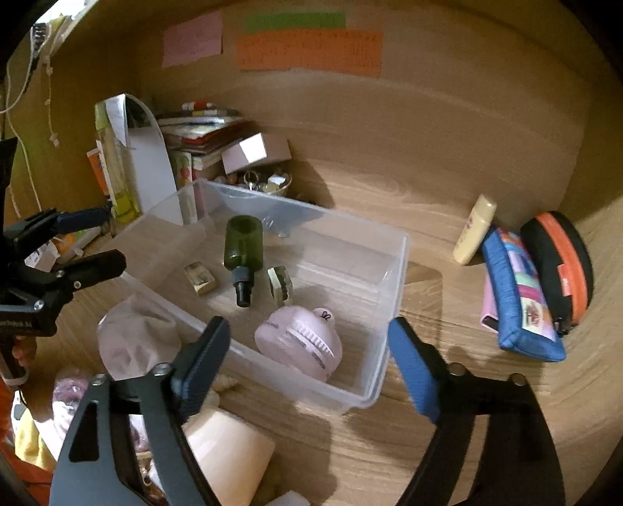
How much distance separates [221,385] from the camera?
0.164 m

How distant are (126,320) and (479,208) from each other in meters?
0.383

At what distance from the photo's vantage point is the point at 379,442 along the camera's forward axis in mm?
140

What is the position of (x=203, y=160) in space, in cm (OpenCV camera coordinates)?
(-13.6, -12.8, 27.6)

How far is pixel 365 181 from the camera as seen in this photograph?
32.6cm

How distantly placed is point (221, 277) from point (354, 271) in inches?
5.87

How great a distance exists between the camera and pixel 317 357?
14.1 cm

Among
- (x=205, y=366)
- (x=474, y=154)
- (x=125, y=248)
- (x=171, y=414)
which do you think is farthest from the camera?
(x=474, y=154)

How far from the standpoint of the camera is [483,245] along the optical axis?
25.9 cm

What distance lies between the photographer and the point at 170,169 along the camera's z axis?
26.5 cm

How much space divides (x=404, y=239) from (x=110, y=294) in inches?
13.33

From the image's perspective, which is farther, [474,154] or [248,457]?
[474,154]

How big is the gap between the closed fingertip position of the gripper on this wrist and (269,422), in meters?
0.097

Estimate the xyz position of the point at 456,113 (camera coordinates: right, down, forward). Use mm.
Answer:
(183, -180, 216)

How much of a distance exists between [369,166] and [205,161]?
8.77 inches

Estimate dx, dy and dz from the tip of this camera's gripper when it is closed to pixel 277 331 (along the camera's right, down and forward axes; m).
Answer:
(-0.021, 0.010, 0.020)

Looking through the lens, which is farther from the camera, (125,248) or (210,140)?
(210,140)

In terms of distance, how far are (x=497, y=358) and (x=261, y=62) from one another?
18.91 inches

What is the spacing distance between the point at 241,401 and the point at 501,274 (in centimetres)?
28.8

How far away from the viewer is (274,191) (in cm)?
29.7

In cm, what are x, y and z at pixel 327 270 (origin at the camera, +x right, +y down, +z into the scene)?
(2.2, 1.3, 27.4)

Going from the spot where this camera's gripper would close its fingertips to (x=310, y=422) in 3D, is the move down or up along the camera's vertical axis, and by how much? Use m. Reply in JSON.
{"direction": "down", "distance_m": 0.089}

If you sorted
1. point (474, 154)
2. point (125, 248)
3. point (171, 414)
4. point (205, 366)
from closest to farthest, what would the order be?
point (171, 414) < point (205, 366) < point (125, 248) < point (474, 154)

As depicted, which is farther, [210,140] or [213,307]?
[210,140]

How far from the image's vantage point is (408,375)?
83 mm

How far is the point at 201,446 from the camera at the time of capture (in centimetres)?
9.1

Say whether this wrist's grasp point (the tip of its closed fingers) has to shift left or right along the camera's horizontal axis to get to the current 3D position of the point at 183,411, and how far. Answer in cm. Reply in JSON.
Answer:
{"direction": "left", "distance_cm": 4.1}
